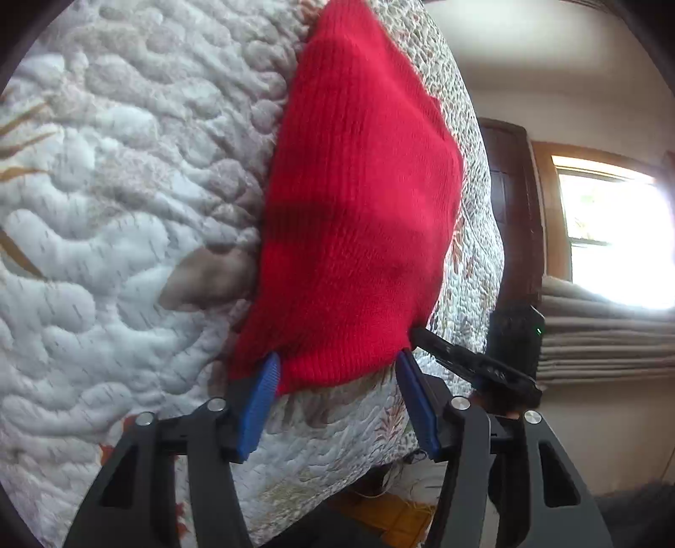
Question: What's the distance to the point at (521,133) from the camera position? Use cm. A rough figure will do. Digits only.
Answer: 114

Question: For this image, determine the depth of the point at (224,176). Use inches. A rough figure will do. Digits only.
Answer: 4

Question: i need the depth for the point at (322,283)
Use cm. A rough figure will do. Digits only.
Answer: 11

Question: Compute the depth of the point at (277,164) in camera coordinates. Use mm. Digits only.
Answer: 105

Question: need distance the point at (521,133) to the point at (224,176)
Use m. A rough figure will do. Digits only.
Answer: 1.87

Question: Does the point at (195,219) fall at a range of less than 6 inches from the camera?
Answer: Yes

